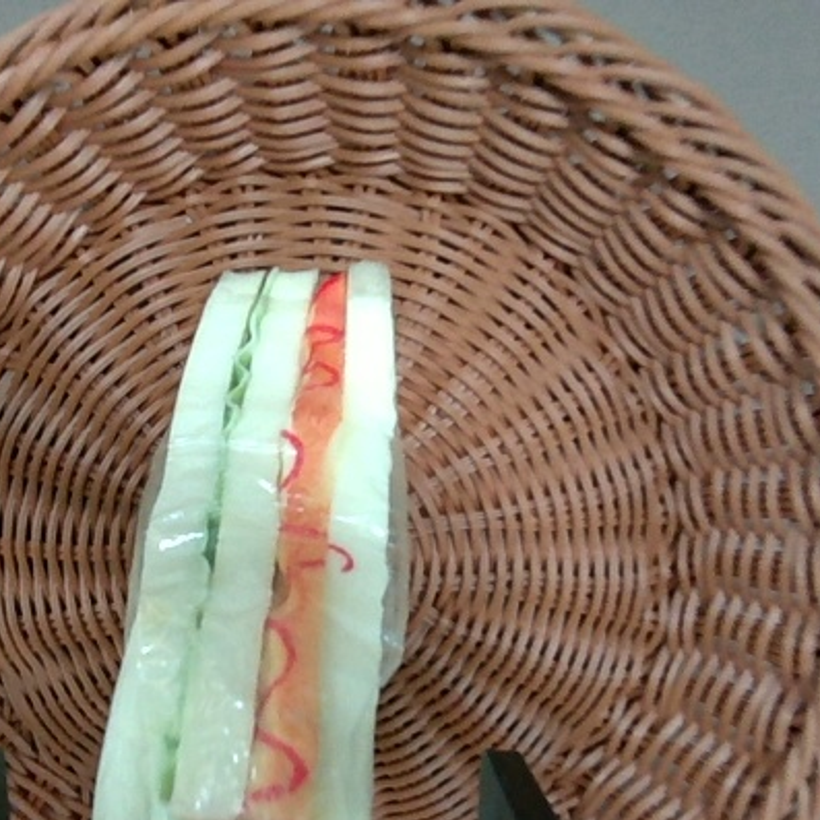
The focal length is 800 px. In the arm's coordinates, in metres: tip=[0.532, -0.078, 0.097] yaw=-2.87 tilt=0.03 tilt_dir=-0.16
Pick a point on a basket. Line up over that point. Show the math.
Basket: at (649, 424)
Where the gripper would land: (249, 762)
Error right in the image ≈ 0.111 m
Error up in the image ≈ 0.064 m
Image right, in the arm's axes = (cos(yaw), sin(yaw)) = (cos(-2.87), sin(-2.87)) = (-0.963, -0.268)
Image up, in the arm's axes = (-sin(yaw), cos(yaw)) = (0.268, -0.963)
Move = error right × image right + error up × image up = 0.111 × (-0.963, -0.268) + 0.064 × (0.268, -0.963) = (-0.090, -0.091) m
Goal = tip + move = (0.532, -0.078) + (-0.090, -0.091) = (0.442, -0.169) m
Distance to move = √((-0.090)² + (-0.091)²) = 0.128 m
Lined up already (within 0.02 m)? 0.128 ≥ 0.02, so no
